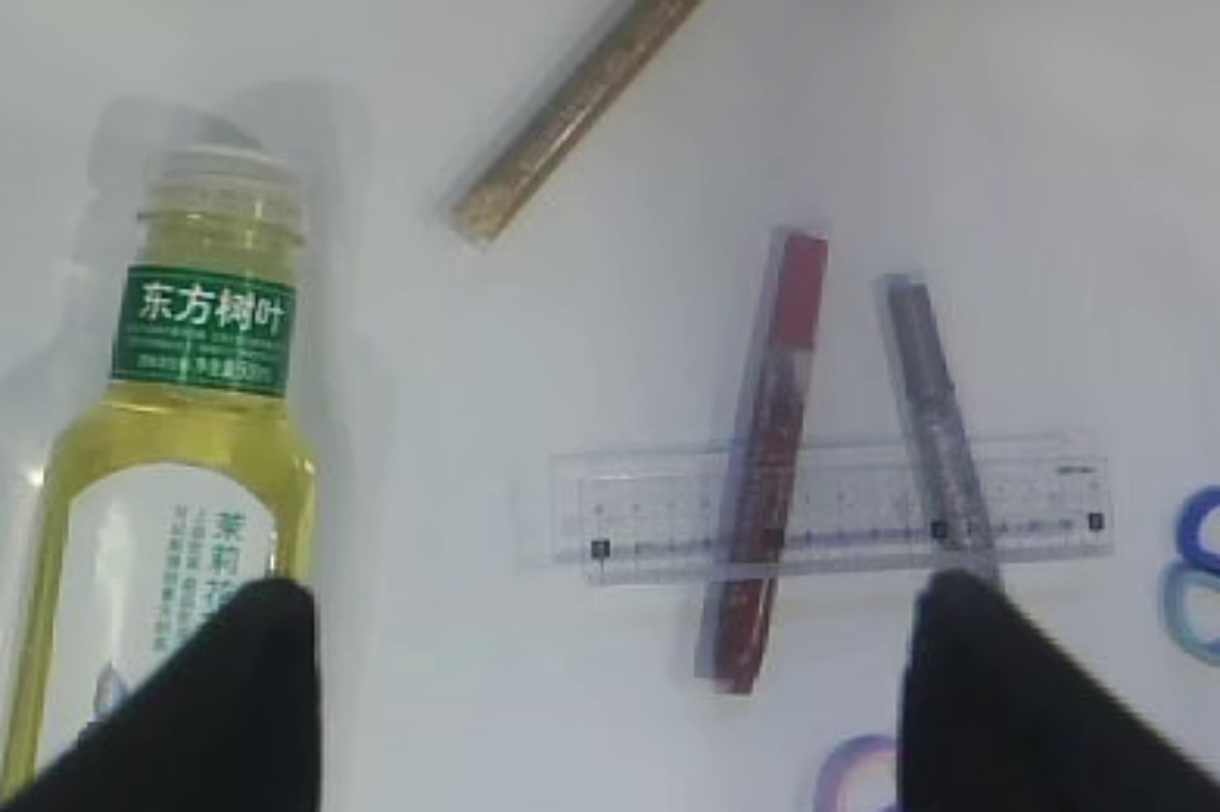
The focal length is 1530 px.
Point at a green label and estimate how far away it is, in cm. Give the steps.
Location: (216, 331)
Opposite edges: (120, 320), (290, 339)
Span in pixels = sqrt((290 - 120)^2 + (339 - 320)^2) = 171 px
True span: about 3.9 cm
Depth = focal length * true span / span in pixels = 1530 * 3.9 / 171 = 34.9 cm
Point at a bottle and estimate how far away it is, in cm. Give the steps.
Location: (182, 483)
Opposite edges: (52, 461), (313, 502)
Span in pixels = sqrt((313 - 52)^2 + (502 - 461)^2) = 264 px
True span: about 5.9 cm
Depth = focal length * true span / span in pixels = 1530 * 5.9 / 264 = 34.2 cm
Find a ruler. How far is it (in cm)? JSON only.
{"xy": [636, 518], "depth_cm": 42.5}
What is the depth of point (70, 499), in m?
0.337
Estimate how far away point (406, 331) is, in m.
0.414
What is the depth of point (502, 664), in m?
0.412
